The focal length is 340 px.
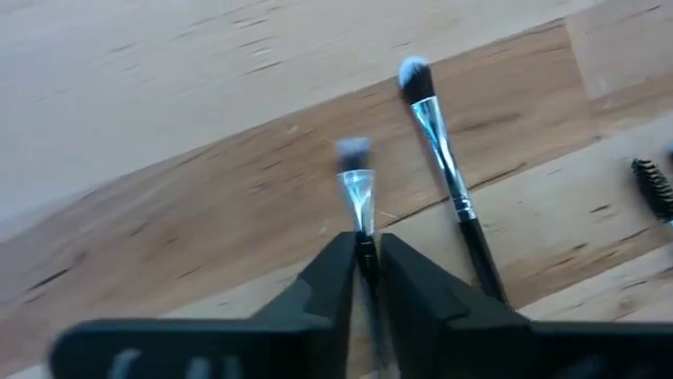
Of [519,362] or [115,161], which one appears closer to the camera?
[519,362]

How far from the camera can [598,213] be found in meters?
0.110

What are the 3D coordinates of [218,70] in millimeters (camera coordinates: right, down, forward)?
(-34, -35, 96)

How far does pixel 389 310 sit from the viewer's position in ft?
0.311

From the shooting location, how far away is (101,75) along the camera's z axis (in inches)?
3.67

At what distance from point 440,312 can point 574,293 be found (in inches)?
3.13

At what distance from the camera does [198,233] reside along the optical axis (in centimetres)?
9.9

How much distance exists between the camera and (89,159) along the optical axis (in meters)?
0.095

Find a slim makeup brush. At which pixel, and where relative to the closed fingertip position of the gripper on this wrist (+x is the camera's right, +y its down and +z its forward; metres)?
[358,190], offset (-0.004, -0.020, -0.007)

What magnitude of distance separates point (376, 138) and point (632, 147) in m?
0.084

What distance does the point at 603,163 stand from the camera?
0.355ft

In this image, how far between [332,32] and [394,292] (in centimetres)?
7.4

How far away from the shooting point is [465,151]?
10.4cm

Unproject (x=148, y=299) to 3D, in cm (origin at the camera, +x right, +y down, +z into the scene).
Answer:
(-5.6, 3.2, 10.0)

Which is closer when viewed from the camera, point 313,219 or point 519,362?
point 519,362

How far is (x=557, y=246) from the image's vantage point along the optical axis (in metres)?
0.109

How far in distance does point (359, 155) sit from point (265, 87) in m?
0.033
